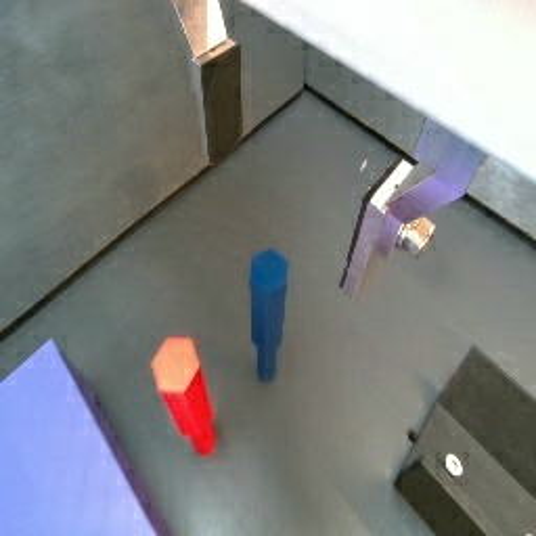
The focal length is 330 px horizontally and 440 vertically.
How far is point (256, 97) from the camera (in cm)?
38.3
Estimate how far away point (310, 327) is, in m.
0.274
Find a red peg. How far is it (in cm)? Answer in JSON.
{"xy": [179, 377], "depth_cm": 14.8}
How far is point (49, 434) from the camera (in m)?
0.181
